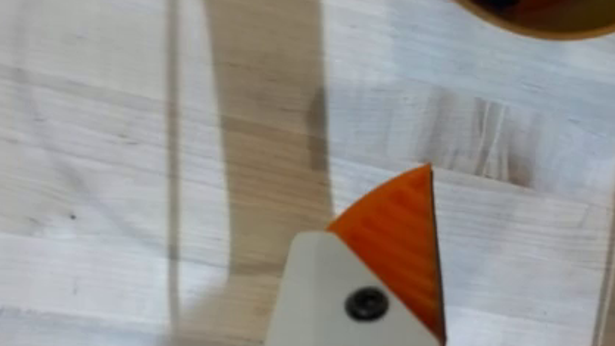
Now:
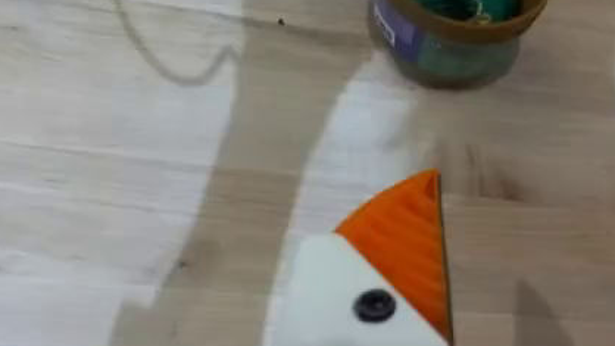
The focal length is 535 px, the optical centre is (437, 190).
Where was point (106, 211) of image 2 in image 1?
out of view
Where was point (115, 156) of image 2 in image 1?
out of view
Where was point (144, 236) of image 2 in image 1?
out of view
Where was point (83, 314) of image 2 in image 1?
out of view
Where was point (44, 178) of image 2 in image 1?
out of view
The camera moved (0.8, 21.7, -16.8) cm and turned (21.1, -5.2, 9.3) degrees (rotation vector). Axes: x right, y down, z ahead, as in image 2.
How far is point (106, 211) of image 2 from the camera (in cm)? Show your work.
In image 1: out of view, so can't triangulate
Estimated depth ≈ 34.3 cm
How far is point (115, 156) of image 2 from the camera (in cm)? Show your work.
In image 1: out of view, so can't triangulate
Estimated depth ≈ 35.2 cm
